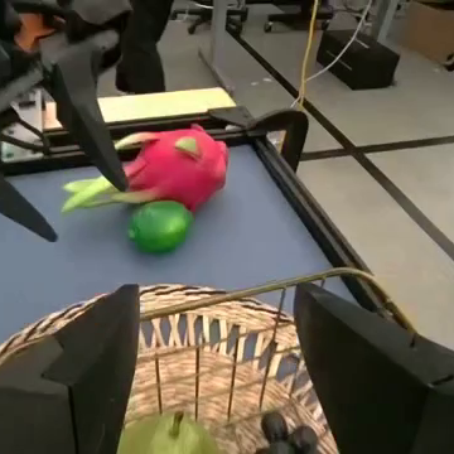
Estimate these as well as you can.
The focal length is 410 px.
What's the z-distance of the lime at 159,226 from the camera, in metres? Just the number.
0.401
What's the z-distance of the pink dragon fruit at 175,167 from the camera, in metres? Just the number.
0.419
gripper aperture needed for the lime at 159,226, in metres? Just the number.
0.061
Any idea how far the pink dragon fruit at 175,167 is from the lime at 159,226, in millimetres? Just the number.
65
